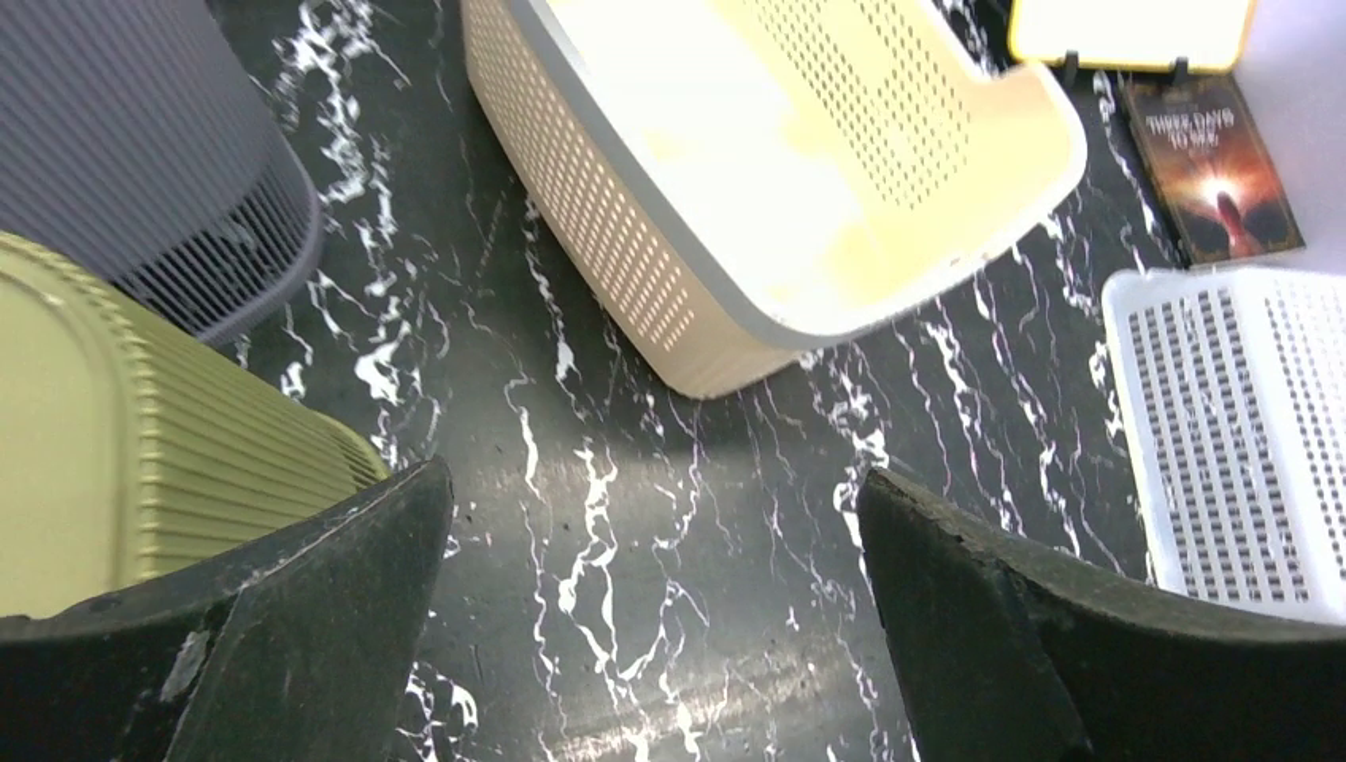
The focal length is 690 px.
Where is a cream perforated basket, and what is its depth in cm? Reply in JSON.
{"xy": [783, 165], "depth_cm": 57.4}
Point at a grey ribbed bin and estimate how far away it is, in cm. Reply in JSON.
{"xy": [156, 183], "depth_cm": 31.0}
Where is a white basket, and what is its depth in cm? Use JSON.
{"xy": [1226, 340], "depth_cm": 55.0}
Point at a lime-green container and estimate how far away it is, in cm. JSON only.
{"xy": [165, 459], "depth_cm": 16.2}
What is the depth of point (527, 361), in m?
0.488
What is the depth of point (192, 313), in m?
0.397
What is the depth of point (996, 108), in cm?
43.9
